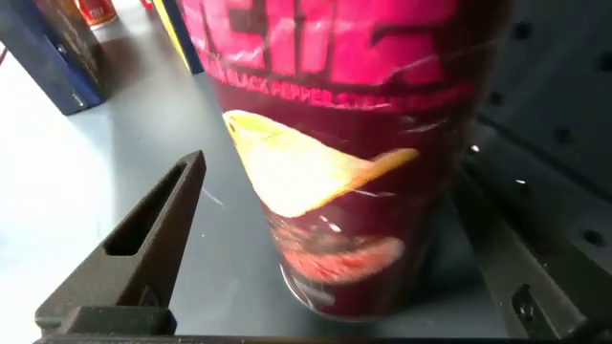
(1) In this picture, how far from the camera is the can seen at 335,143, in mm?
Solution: 62 mm
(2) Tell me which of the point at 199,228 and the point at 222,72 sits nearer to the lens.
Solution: The point at 222,72
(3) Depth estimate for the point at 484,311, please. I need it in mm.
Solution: 140 mm
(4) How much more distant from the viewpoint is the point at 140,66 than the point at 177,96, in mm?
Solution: 46 mm
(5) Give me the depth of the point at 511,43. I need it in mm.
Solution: 104 mm
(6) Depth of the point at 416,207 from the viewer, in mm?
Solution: 79 mm
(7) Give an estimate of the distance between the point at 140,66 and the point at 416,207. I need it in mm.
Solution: 348 mm
